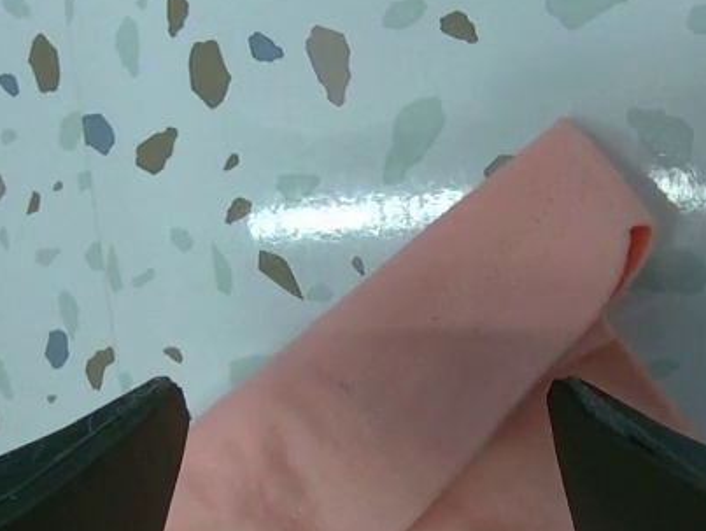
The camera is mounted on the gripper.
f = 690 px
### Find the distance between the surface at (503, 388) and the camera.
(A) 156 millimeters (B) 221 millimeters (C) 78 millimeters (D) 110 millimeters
(A) 156 millimeters

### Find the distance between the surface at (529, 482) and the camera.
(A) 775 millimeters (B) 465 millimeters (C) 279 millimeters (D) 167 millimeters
(D) 167 millimeters

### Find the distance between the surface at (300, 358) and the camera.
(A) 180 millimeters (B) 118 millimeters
(A) 180 millimeters

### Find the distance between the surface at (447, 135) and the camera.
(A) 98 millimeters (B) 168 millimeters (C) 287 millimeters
(B) 168 millimeters

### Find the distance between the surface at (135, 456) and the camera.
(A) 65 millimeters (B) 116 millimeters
(B) 116 millimeters

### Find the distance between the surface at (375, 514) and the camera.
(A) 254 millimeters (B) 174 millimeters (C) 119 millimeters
(B) 174 millimeters

